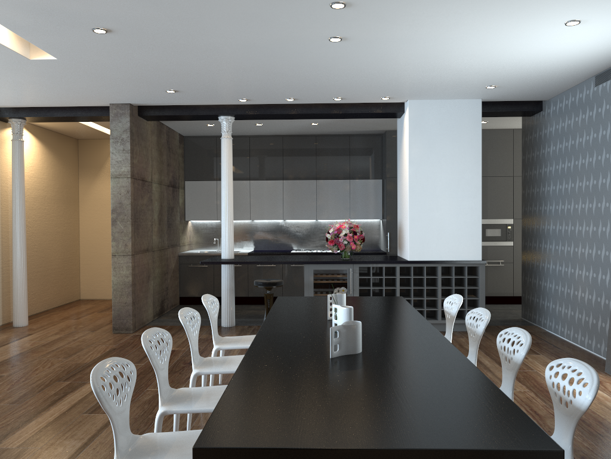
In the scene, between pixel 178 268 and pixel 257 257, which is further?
pixel 178 268

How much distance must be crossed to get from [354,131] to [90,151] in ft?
16.1

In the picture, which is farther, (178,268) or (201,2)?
(178,268)

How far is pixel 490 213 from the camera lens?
9014 millimetres

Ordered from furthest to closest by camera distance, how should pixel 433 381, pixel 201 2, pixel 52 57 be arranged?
pixel 52 57
pixel 201 2
pixel 433 381

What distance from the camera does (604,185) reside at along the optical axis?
550cm

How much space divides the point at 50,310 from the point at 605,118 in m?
8.41

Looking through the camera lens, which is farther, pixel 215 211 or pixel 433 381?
pixel 215 211

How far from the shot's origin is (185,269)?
30.2 ft

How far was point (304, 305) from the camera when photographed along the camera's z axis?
459 cm

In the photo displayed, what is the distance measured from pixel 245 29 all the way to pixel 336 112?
299cm

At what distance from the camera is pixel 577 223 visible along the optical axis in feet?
20.0

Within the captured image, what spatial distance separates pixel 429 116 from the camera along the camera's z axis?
678 centimetres

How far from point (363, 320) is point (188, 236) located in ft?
21.5

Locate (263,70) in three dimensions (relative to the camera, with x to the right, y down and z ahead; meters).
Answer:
(-0.43, -1.62, 5.40)

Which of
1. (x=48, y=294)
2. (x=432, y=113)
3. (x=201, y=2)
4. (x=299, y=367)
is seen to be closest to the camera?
(x=299, y=367)

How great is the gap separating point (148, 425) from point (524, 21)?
4146mm

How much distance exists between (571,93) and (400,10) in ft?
11.0

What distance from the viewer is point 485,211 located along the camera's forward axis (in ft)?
29.6

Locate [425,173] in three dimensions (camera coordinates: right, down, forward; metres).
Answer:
(1.54, -0.72, 6.79)

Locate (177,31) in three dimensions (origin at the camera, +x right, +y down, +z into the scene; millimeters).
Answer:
(-1034, -1598, 4275)

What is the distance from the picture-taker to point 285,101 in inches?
270

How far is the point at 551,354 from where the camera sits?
5743 mm
